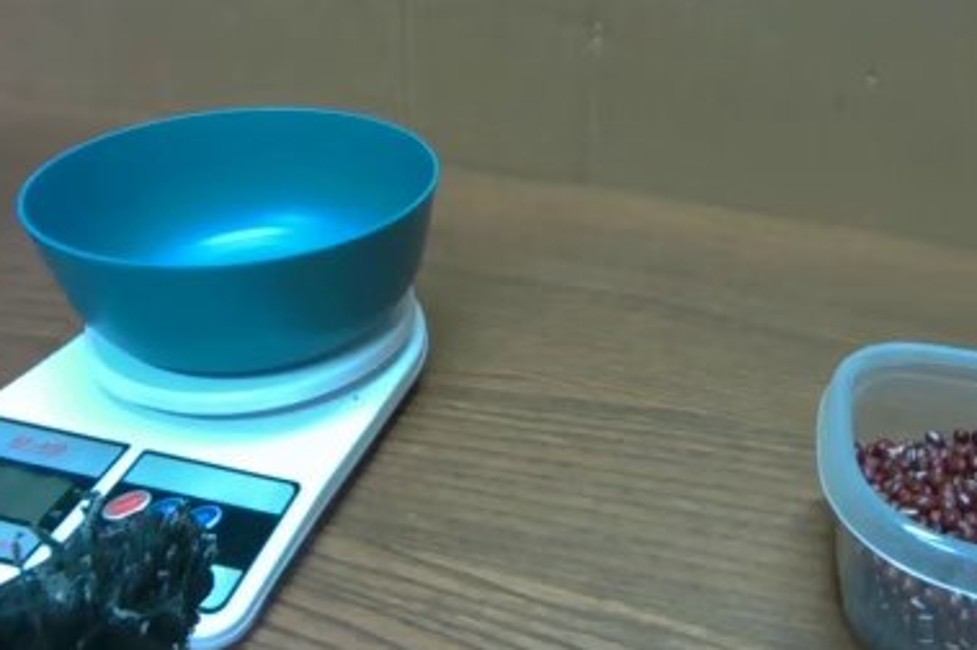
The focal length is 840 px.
Input: If the left and right halves of the photo were swapped, would the blue bowl located at <225, 225> end up in the left half?
Output: no
Input: Swinging the camera right or left: which one points it more at the white scale located at <238, 450>?
Output: left
